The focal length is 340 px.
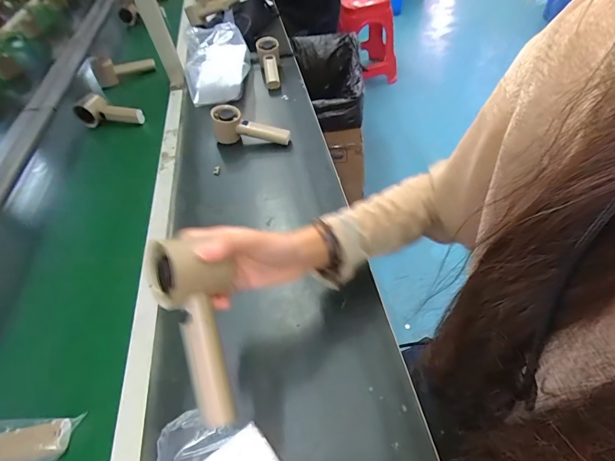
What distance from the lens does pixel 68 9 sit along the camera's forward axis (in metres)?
1.303

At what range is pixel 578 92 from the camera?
0.660 ft

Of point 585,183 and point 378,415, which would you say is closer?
point 585,183

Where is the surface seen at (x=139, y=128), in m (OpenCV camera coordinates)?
(-0.388, -0.236, 0.778)

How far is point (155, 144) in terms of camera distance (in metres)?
0.844

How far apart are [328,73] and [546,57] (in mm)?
1261

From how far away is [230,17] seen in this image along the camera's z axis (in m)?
0.929

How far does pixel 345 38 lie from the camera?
50.30 inches

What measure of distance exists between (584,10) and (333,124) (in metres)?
0.901

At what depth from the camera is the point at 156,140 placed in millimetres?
833

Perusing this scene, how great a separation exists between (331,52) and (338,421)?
1331mm

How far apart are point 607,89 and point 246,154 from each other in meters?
0.578

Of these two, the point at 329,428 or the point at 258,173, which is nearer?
the point at 329,428

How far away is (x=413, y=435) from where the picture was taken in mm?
356

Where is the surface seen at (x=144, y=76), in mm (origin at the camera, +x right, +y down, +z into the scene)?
(-446, -421, 922)

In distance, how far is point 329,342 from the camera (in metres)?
0.431

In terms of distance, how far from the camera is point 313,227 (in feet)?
1.199

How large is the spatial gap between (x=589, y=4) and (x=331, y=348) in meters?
0.385

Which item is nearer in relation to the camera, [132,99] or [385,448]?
[385,448]

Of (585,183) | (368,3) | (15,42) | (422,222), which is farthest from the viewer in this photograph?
(368,3)

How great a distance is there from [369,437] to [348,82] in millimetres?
1033

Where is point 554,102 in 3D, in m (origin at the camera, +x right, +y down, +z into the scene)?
(0.159, -0.083, 0.217)

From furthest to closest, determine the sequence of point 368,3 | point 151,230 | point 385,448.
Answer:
point 368,3, point 151,230, point 385,448
